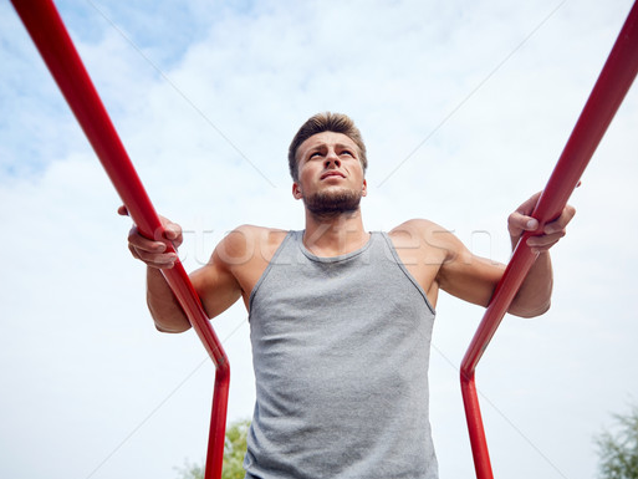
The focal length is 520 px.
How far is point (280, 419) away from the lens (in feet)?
4.14

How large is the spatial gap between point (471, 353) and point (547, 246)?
1.89 ft

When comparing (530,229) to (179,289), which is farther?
(179,289)

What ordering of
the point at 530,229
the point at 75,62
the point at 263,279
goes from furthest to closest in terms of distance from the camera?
the point at 263,279 > the point at 530,229 > the point at 75,62

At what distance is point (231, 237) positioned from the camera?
1.65 m

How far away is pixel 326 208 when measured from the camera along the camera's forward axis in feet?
5.71

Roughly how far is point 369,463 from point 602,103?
2.86 ft

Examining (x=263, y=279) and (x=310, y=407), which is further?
(x=263, y=279)

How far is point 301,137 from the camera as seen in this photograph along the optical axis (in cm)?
203

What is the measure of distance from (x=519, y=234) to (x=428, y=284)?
1.33 feet

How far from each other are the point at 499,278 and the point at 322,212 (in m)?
0.61

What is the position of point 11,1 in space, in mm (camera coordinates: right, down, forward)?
(-371, -287, 626)

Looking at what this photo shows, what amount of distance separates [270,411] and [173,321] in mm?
443

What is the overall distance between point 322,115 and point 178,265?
1.05 metres

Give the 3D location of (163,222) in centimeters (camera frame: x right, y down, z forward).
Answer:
(-34, -4, 114)

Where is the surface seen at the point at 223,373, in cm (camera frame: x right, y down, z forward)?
(-30, 42, 163)

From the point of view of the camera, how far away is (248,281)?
1.56 m

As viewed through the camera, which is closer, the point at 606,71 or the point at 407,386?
the point at 606,71

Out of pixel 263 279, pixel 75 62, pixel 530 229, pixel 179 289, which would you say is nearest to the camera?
pixel 75 62

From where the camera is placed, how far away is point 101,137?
0.82m

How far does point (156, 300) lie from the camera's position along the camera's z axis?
4.92ft

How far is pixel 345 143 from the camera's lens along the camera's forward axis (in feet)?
6.13

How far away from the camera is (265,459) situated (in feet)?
4.03
